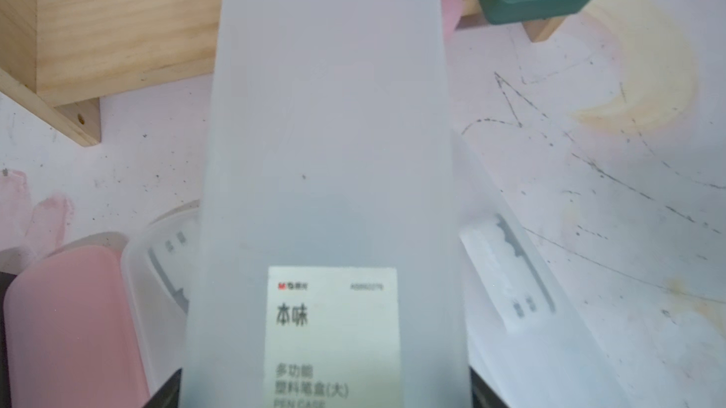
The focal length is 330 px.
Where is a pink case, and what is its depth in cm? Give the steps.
Position in the image: (77, 374)
Edge pixels: (10, 377), (142, 368)
Span in pixels = sqrt((142 - 10)^2 + (377 - 368)^2) = 132 px
Real span: about 8.0 cm
Depth = focal length * real span / span in pixels = 330 * 8.0 / 132 = 20.0 cm
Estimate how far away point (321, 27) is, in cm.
10.9
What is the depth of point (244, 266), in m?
0.09
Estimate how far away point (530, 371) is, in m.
0.21
